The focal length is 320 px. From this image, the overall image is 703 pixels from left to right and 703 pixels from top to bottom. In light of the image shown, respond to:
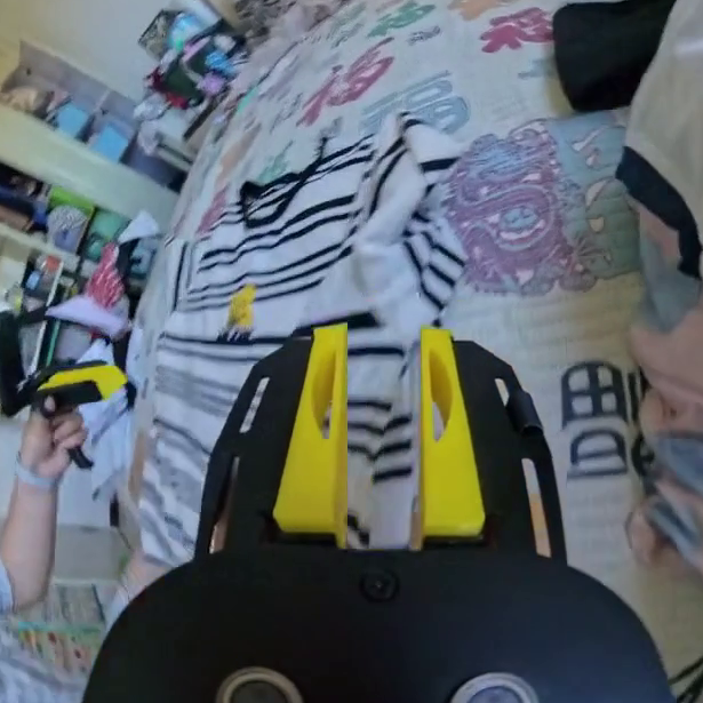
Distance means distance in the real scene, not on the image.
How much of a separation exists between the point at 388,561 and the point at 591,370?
182mm

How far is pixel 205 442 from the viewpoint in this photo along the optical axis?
1.402ft

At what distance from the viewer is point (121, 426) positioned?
0.761 metres

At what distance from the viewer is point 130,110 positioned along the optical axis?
6.615ft

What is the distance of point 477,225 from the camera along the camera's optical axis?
0.769 feet

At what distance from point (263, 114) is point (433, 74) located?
24.09 inches

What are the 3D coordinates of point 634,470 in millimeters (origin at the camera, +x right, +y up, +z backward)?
(161, -72, -133)

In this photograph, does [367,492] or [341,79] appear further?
[341,79]

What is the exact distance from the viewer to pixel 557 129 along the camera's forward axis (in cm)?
20.2

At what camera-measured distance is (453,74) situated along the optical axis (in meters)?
0.296

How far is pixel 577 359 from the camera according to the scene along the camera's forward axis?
6.67 inches

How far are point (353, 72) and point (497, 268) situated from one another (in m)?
0.524

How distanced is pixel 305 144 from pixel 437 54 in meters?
0.252

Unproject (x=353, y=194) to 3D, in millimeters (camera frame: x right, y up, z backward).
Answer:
(0, 177, -339)

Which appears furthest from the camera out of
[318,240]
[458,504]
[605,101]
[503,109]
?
[318,240]

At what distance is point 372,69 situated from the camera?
1.376 feet

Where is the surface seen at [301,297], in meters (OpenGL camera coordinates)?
(-0.056, 0.059, -0.353)

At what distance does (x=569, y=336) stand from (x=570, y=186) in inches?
4.76

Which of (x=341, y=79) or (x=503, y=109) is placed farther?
(x=341, y=79)

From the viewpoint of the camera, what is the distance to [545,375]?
18.1 centimetres

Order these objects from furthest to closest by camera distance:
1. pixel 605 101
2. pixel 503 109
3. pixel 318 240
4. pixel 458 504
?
pixel 318 240 → pixel 503 109 → pixel 605 101 → pixel 458 504

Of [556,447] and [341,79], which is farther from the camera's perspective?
[341,79]

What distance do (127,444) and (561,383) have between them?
38.11 inches
